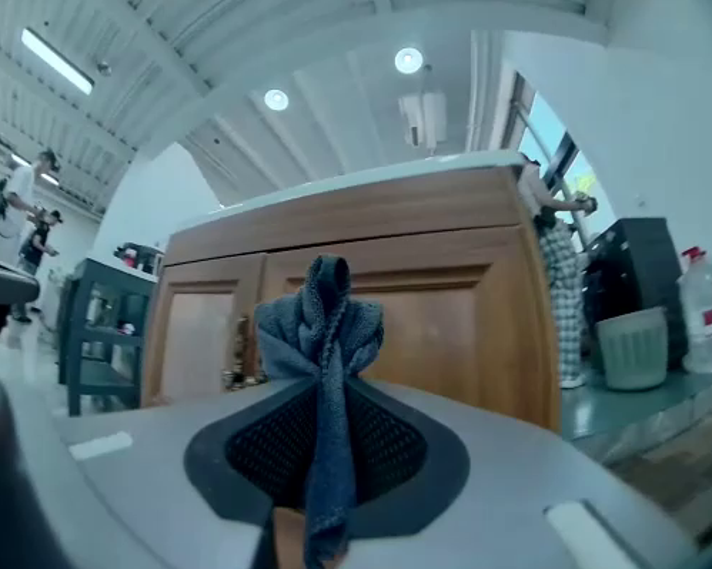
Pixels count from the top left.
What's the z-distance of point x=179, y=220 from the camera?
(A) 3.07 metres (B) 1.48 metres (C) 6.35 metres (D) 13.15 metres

(A)

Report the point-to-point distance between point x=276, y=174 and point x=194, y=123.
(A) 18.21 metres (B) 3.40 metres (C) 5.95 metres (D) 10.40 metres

(C)

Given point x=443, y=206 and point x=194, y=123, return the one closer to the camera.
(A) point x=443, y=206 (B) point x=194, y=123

(A)

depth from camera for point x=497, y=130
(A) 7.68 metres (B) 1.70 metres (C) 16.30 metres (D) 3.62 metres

(D)

